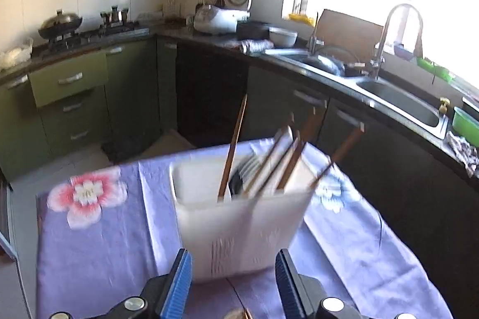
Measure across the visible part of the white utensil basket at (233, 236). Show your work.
True size ≈ 13.2 cm
Opposite edges: (177, 224), (310, 198)
Size in the image = √((310 − 177)² + (224 − 198)²) = 136 px
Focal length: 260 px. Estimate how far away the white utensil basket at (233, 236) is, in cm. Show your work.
Distance from the camera = focal length × true size / size in the image = 260 × 13.2 / 136 = 25.2 cm
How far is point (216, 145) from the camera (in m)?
1.47
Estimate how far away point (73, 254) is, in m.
0.33
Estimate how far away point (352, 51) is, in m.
1.04
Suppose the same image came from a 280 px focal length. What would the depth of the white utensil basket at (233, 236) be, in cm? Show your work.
Distance from the camera = focal length × true size / size in the image = 280 × 13.2 / 136 = 27.2 cm
